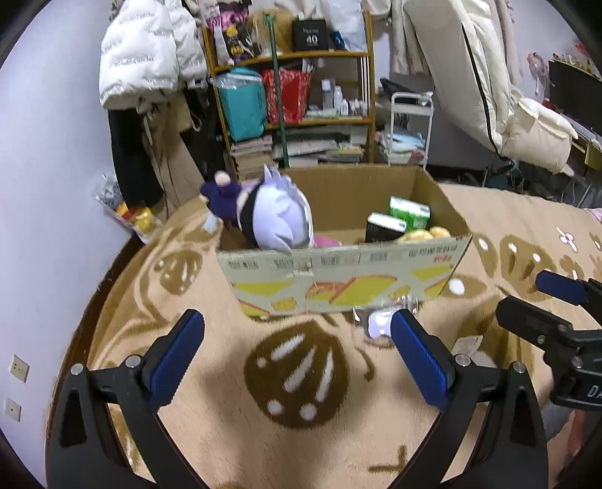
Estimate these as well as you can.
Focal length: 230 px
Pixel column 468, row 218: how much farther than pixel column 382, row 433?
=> About 20.7 cm
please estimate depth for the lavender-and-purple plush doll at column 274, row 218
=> About 16.1 cm
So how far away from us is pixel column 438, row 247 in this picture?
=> About 18.1 cm
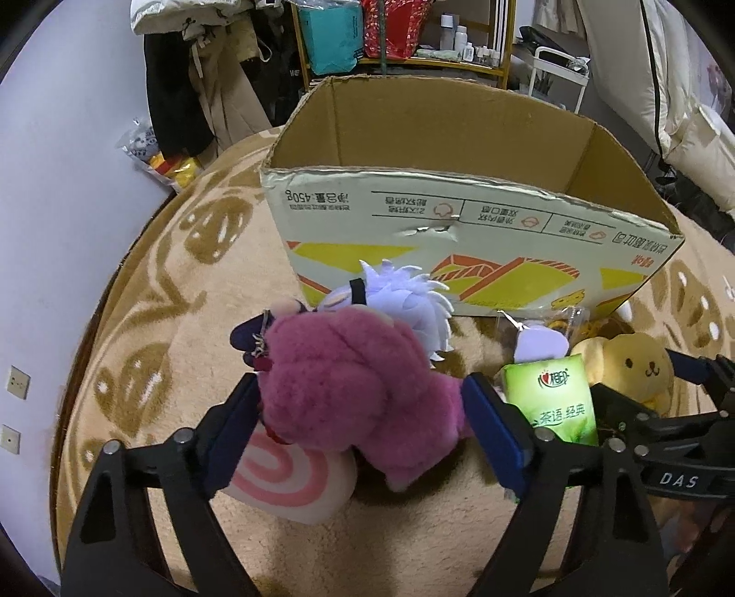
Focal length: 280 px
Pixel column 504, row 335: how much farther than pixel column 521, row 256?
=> About 4.9 cm
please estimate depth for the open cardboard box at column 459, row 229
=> About 11.7 cm
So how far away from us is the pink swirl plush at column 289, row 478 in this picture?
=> About 9.9 cm
